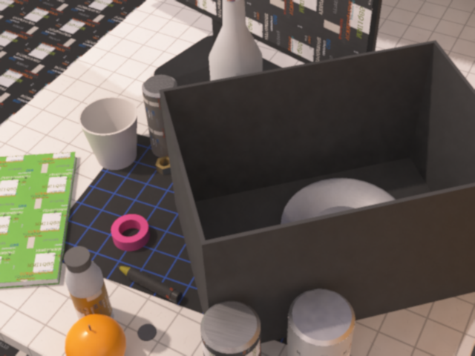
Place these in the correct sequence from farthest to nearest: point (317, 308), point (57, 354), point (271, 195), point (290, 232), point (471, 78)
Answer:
point (471, 78), point (271, 195), point (57, 354), point (317, 308), point (290, 232)

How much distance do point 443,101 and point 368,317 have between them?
1.012 ft

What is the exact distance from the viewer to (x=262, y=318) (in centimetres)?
82.1

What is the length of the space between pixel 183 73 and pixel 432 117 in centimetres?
46.9

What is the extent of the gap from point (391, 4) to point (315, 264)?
79.9 centimetres

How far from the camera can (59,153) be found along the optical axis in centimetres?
109.6

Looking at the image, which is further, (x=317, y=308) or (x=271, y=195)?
(x=271, y=195)

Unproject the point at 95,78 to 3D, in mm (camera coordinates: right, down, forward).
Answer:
(-260, -181, 1250)

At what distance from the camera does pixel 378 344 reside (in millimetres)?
857

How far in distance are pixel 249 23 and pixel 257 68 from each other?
167 millimetres

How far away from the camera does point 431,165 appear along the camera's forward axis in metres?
1.007

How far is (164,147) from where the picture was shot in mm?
1075

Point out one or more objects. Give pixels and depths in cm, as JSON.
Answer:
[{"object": "can", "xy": [320, 325], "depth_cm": 75.1}, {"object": "cup", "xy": [110, 121], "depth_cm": 109.8}]

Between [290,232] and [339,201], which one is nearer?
[290,232]

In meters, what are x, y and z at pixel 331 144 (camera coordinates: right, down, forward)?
(0.139, -0.049, 1.014)

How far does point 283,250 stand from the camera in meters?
0.735

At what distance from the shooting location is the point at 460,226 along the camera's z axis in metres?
0.787

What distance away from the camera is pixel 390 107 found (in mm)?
990
